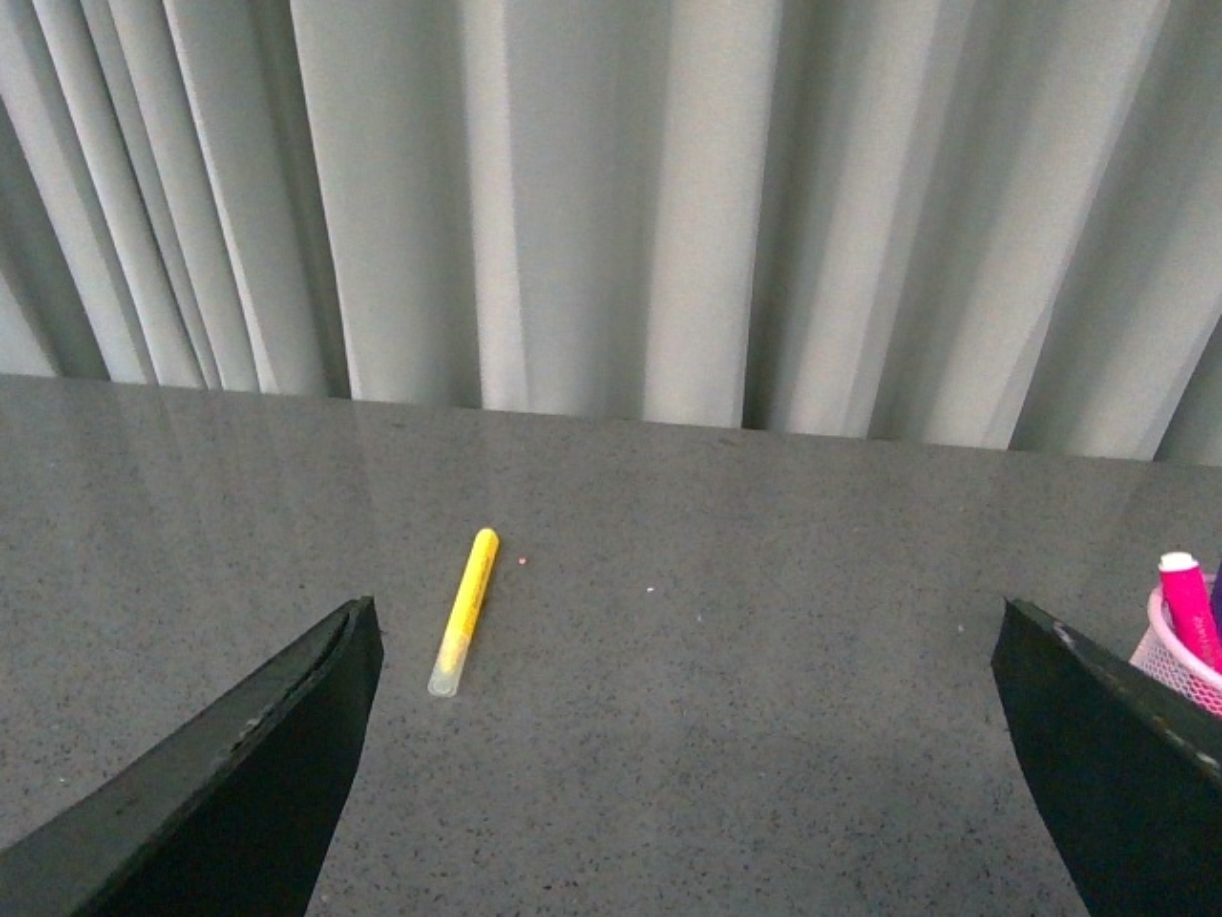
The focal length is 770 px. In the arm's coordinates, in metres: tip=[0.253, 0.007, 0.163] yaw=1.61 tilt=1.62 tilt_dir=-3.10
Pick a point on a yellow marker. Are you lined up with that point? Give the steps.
Yellow marker: at (443, 686)
Going straight down, the gripper lands: below the picture
Gap right in the picture ≈ -0.092 m
Gap up in the picture ≈ 0.229 m
Picture right, in the arm's axes = (cos(yaw), sin(yaw)) = (cos(1.61), sin(1.61)) = (-0.039, 0.999)
Picture up, in the arm's axes = (-sin(yaw), cos(yaw)) = (-0.999, -0.039)
Move = gap right * picture right + gap up * picture up = -0.092 * (-0.039, 0.999) + 0.229 * (-0.999, -0.039) = (-0.225, -0.101) m
Target = tip + move = (0.253, 0.007) + (-0.225, -0.101) = (0.028, -0.094) m
Length of the move = sqrt((-0.225)^2 + (-0.101)^2) = 0.247 m
Lined up (within 0.02 m)? 0.247 >= 0.02, so no
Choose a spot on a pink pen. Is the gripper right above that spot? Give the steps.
Pink pen: at (1180, 577)
Going straight down, the gripper lands: below the picture
Gap right in the picture ≈ 0.252 m
Gap up in the picture ≈ 0.198 m
Picture right, in the arm's axes = (cos(yaw), sin(yaw)) = (cos(1.61), sin(1.61)) = (-0.039, 0.999)
Picture up, in the arm's axes = (-sin(yaw), cos(yaw)) = (-0.999, -0.039)
Move = gap right * picture right + gap up * picture up = 0.252 * (-0.039, 0.999) + 0.198 * (-0.999, -0.039) = (-0.208, 0.244) m
Target = tip + move = (0.253, 0.007) + (-0.208, 0.244) = (0.045, 0.251) m
Length of the move = sqrt((-0.208)^2 + 0.244^2) = 0.321 m
Lined up (within 0.02 m)? 0.321 >= 0.02, so no
